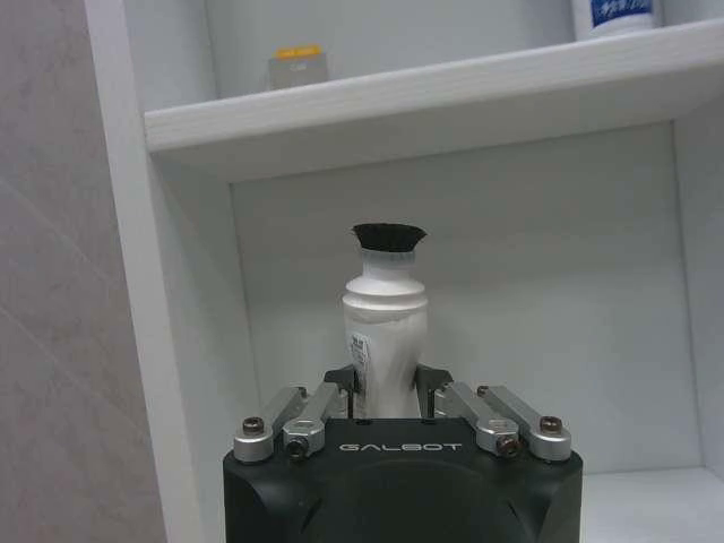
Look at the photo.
The z-distance from the camera to the facial cleanser at column 386, row 333 is 19 centimeters.
A straight line from the facial cleanser at column 386, row 333 to the spot at pixel column 683, row 97 would be 18 centimeters long.
The distance from the spot at pixel column 635, row 63 to the spot at pixel column 250, row 356 is 25 centimeters.
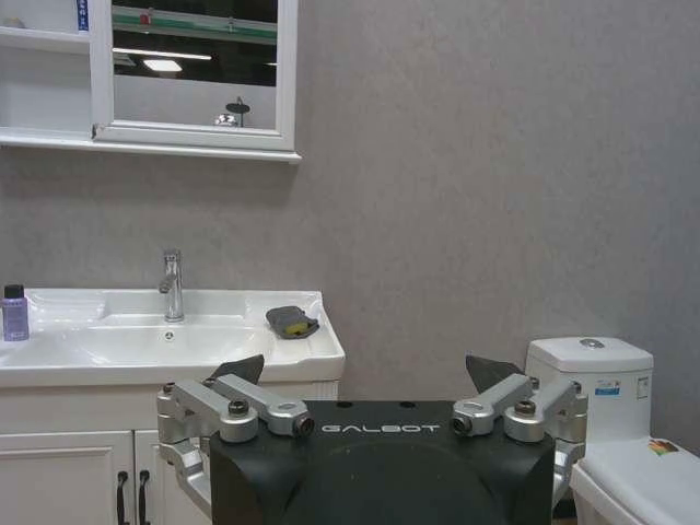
The z-distance from the camera to the toilet at column 591, row 371 is 125 centimeters.
A straight line from the toilet at column 591, row 371 to the dark grey towel at column 290, row 322 would be 90 centimeters long.
The distance from the spot at pixel column 424, row 59 to the spot at pixel column 69, row 394 is 119 centimeters.
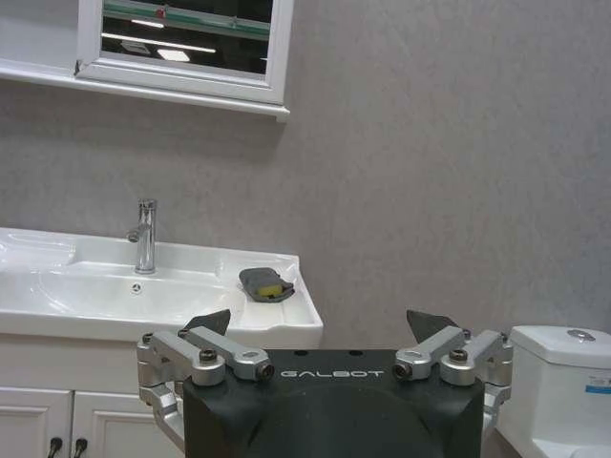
The z-distance from the camera to the dark grey towel at column 265, row 284 is 85 centimeters.
A straight line from the white toilet at column 563, row 383 to the dark grey towel at column 265, row 284 would be 87 centimeters long.
The distance from the spot at pixel column 380, row 125 to the spot at pixel column 588, row 246 is 77 centimeters.
